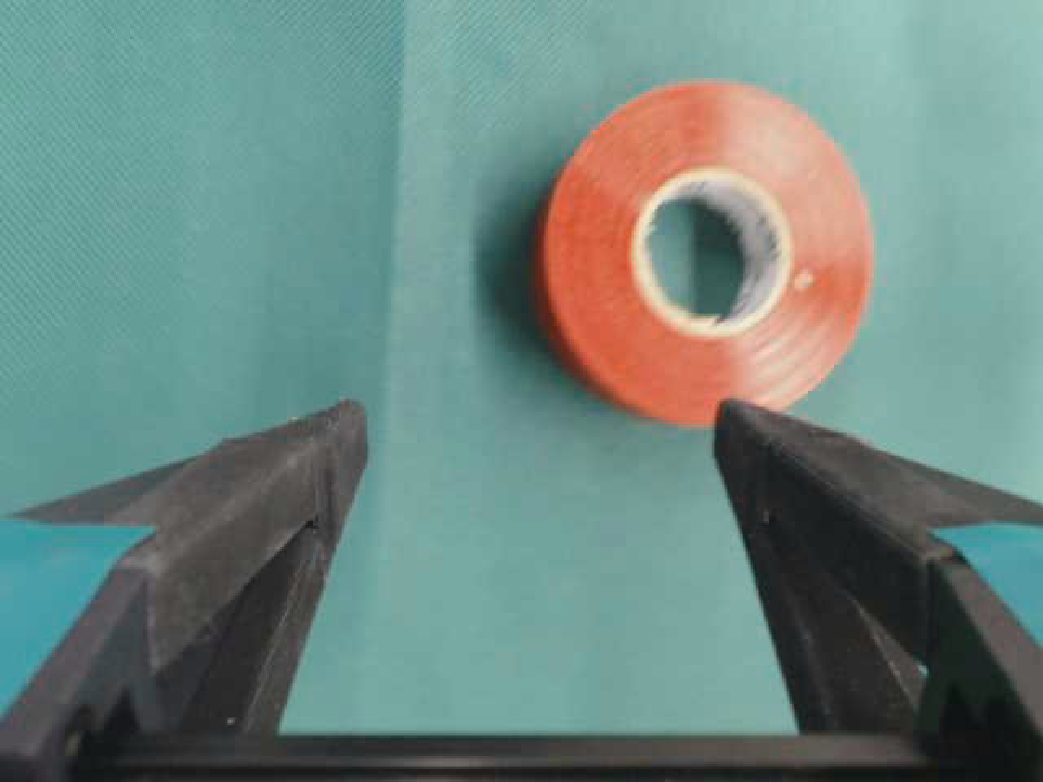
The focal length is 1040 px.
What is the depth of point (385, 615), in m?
0.23
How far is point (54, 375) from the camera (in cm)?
21.7
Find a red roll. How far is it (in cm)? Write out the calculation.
Location: (729, 147)
Opposite edges: (704, 82), (704, 424)
Span in the image = 424 − 82 = 342 px
Physical span ≈ 7.4 cm
Distance = focal length × physical span / span in the image = 1040 × 7.4 / 342 = 22.5 cm
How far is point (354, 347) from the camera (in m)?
0.23
